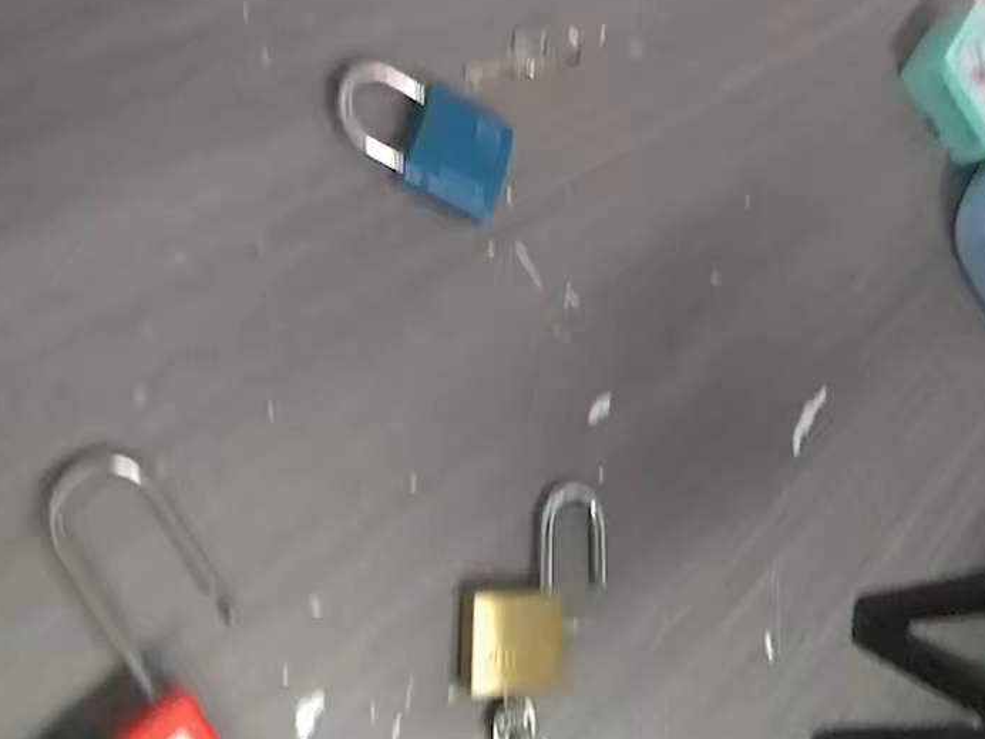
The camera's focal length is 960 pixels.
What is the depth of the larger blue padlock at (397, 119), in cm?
32.3
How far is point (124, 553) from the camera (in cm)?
25.8
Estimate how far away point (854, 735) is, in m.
0.231
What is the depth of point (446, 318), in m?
0.329
